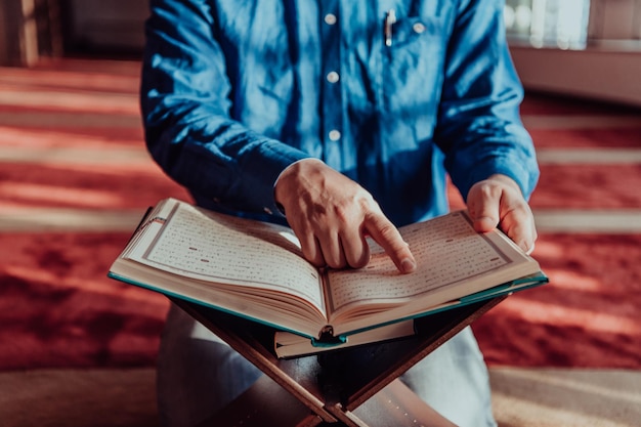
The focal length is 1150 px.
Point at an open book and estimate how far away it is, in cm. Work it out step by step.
Location: (305, 288)
Endpoints: (115, 260), (545, 282)
Size in pixels = √((545 − 115)² + (282 − 260)²) = 431 px
Actual size ≈ 35.0 cm
Depth = focal length × actual size / size in pixels = 1150 × 35.0 / 431 = 93.4 cm
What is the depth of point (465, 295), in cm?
90.3
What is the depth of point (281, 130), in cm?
129.6
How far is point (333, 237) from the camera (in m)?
0.978
